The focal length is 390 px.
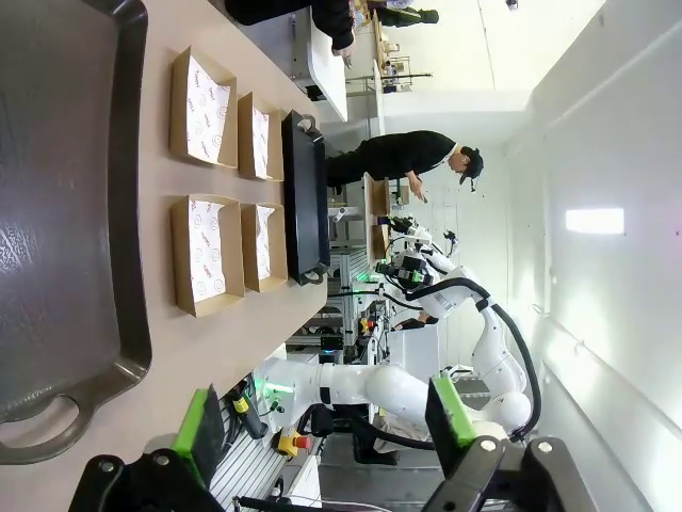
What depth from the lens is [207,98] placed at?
1.616ft

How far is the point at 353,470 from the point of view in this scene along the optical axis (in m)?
3.875

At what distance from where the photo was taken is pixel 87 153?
0.285 metres

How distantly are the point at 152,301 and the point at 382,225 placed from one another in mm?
2453

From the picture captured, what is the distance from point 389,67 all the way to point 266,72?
394.4cm

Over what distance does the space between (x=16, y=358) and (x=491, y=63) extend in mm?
4644

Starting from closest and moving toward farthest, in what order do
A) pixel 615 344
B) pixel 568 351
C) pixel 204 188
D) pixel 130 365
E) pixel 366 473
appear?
1. pixel 130 365
2. pixel 204 188
3. pixel 615 344
4. pixel 568 351
5. pixel 366 473

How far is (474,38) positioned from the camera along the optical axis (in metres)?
3.683

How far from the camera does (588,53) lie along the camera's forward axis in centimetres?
237.9

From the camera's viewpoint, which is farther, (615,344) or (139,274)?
(615,344)

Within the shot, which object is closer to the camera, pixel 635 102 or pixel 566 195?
pixel 635 102

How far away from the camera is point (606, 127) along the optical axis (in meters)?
2.314

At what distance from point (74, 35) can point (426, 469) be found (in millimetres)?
4411

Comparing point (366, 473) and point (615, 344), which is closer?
point (615, 344)

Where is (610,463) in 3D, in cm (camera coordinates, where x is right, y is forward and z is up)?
(196.2, 202.5, -147.1)

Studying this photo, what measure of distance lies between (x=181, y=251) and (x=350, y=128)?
4.229 metres

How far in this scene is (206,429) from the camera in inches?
4.47

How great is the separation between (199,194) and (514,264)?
465.0cm

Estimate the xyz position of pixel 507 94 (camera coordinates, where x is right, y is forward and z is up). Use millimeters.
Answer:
(1920, 3848, 1905)

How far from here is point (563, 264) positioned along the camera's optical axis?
323.9cm

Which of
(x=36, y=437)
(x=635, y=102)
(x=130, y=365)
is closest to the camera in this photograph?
(x=36, y=437)

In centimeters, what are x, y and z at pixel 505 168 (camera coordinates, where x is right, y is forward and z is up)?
(204.7, 438.0, 114.8)

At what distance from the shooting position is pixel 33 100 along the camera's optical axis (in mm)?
216
